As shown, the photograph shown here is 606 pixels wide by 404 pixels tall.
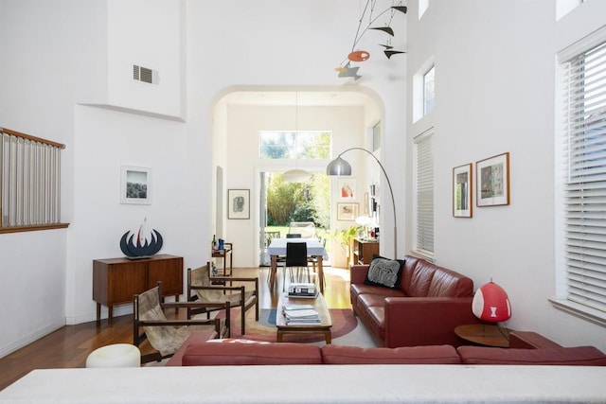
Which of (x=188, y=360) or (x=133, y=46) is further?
(x=133, y=46)

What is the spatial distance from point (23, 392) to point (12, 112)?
495 cm

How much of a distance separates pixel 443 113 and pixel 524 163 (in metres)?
1.70

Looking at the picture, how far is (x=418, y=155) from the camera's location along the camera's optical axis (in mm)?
5512

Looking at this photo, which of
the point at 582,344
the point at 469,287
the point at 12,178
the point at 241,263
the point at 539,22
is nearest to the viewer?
the point at 582,344

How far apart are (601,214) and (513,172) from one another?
85 cm

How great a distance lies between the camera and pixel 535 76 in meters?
2.76

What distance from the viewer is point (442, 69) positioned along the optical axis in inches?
177

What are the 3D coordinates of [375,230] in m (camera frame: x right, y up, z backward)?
(1.45, -0.57, -7.92)

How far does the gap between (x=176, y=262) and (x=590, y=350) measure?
4.60 metres

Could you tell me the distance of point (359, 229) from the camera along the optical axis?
8.95 meters

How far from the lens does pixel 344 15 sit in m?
5.84

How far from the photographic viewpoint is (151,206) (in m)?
5.56

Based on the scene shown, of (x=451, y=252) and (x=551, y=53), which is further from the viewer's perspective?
(x=451, y=252)

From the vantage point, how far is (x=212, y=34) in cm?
582

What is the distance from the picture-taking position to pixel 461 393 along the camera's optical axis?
1.18m

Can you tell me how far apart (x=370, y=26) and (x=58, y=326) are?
5715mm

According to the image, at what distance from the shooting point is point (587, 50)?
2.35 metres

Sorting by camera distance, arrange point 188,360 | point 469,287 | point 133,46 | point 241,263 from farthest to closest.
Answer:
point 241,263
point 133,46
point 469,287
point 188,360

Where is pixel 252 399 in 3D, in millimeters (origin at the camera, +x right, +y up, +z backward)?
(-148, -580, -1161)

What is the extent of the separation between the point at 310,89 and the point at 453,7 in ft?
7.76

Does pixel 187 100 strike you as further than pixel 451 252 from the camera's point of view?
Yes

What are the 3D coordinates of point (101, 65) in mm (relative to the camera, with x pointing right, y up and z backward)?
(-2470, 1674, -4867)
